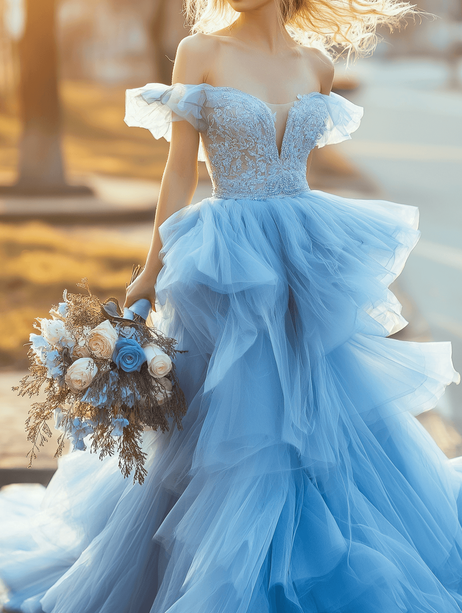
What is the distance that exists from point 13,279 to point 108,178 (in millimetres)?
10127

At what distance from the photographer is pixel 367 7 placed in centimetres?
385

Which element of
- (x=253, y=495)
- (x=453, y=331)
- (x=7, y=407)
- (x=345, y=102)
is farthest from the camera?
(x=453, y=331)

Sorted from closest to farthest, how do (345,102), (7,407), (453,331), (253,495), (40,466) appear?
(253,495) → (345,102) → (40,466) → (7,407) → (453,331)

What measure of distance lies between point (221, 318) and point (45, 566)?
4.11 feet

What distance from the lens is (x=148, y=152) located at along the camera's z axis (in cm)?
2590

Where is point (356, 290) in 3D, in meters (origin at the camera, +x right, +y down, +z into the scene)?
(0.41, -0.05, 3.42)

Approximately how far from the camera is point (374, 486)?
3.37 metres

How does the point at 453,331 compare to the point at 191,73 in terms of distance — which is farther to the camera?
the point at 453,331

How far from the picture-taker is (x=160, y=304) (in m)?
3.41

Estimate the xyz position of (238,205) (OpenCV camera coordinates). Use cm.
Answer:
(3, -33, 345)

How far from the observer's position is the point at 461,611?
333 cm

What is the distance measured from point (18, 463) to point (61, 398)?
198 cm

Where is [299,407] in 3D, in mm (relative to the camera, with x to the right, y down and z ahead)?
(212, 311, 3249)

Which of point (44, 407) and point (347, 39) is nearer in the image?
point (44, 407)

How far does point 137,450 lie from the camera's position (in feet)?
10.7

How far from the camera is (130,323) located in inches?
130

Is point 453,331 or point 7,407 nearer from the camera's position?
point 7,407

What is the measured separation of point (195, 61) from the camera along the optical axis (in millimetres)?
3417

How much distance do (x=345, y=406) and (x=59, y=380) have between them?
92cm

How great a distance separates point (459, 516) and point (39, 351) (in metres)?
1.52

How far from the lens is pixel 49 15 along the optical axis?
50.1ft

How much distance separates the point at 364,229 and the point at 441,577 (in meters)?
1.16
